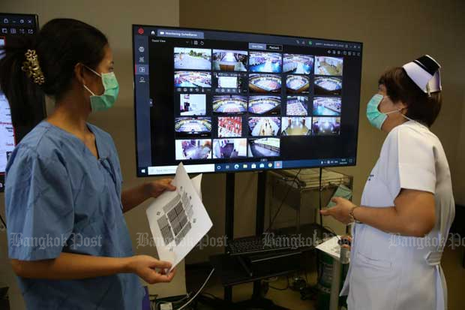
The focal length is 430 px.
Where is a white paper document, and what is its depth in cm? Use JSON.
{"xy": [178, 218], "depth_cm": 140.5}
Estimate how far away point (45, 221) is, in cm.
114.7
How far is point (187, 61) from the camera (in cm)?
189.0
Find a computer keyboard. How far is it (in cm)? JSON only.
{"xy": [265, 244], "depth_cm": 213.8}
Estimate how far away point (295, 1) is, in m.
2.735
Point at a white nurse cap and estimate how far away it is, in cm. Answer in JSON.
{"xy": [424, 73], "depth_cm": 146.6}
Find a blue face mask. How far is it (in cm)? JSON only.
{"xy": [106, 94], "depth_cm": 134.1}
